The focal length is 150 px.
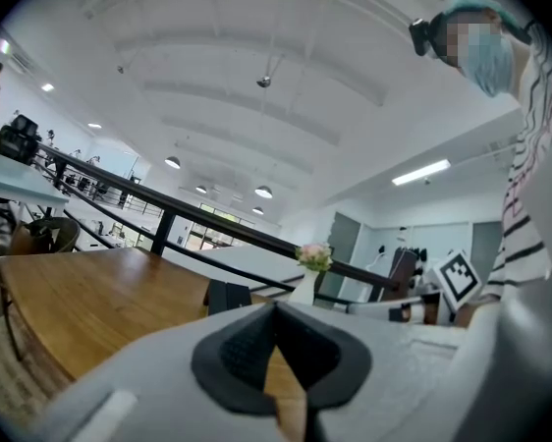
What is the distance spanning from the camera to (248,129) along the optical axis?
3790mm

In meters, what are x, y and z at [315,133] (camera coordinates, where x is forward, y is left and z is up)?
(3.363, -0.985, 2.169)

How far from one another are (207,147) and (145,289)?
5701mm

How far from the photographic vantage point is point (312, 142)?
363.5 cm

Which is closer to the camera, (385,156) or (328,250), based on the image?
(328,250)

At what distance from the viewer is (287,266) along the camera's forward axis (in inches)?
94.69

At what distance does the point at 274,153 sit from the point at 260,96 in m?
1.79

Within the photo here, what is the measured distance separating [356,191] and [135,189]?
2.93 m

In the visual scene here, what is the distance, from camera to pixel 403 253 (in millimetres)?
1049

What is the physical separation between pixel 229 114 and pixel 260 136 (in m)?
1.04

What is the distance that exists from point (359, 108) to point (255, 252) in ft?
10.80

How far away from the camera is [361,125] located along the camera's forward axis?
2411mm

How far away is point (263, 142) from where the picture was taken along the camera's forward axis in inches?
163.23

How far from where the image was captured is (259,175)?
571.0 cm

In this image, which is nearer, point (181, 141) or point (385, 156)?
point (385, 156)

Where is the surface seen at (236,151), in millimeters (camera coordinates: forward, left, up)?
(4738, 1326, 2372)

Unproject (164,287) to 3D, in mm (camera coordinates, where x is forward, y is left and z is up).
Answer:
(385, 364, -214)

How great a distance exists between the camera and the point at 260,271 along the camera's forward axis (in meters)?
2.18

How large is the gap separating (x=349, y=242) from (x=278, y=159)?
329.3cm

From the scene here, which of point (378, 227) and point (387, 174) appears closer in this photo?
point (387, 174)

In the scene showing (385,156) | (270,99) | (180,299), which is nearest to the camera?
(180,299)

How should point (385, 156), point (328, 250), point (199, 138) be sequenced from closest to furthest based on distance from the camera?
point (328, 250)
point (385, 156)
point (199, 138)

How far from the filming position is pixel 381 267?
130.71 inches
